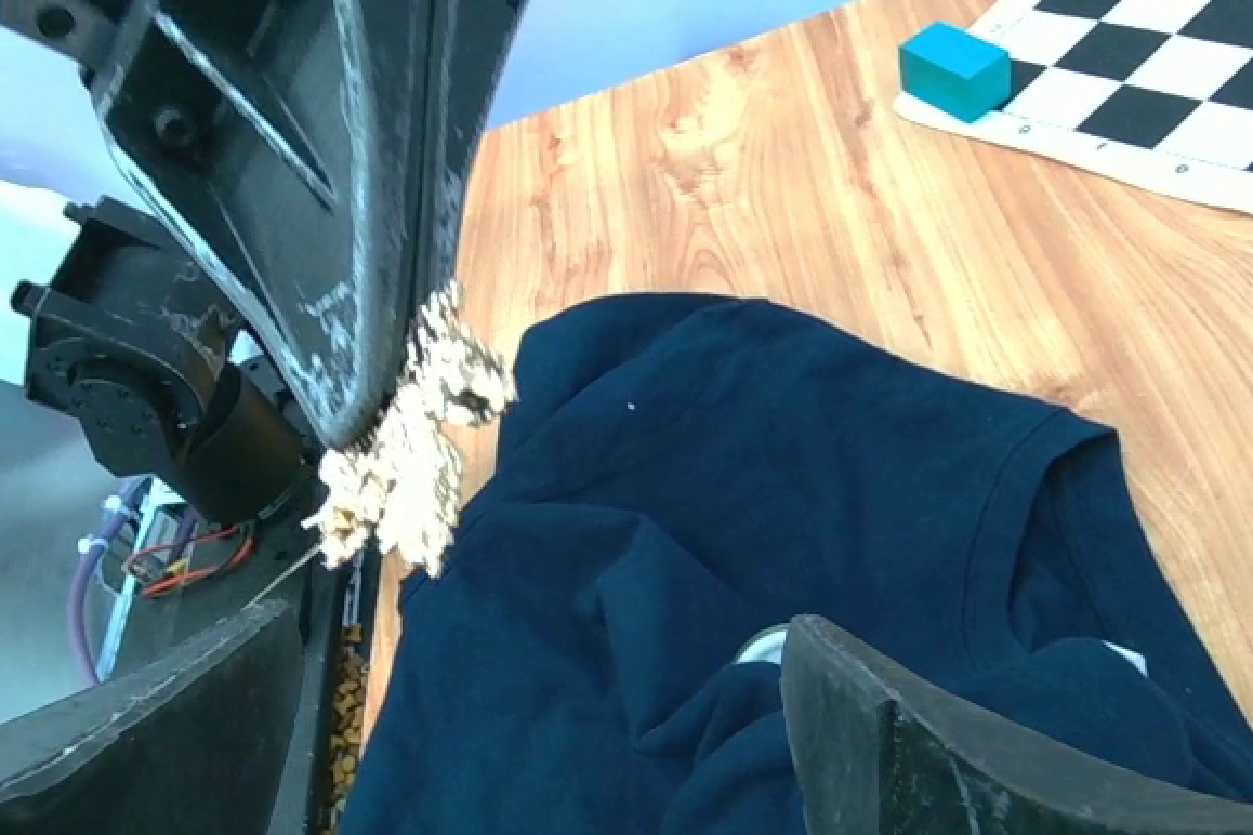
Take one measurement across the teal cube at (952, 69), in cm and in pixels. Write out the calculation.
Physical size ≈ 5.7 cm
Edges: (904, 45), (1010, 98)
Apparent size = √((1010 - 904)² + (98 - 45)²) = 119 px
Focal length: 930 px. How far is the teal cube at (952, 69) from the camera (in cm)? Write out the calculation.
Distance from the camera = focal length × physical size / apparent size = 930 × 5.7 / 119 = 44.5 cm
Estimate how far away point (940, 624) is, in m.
0.304
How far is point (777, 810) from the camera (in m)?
0.190
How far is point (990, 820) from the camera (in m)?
0.072
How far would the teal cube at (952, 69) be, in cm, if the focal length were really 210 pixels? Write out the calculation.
Distance from the camera = focal length × physical size / apparent size = 210 × 5.7 / 119 = 10.1 cm
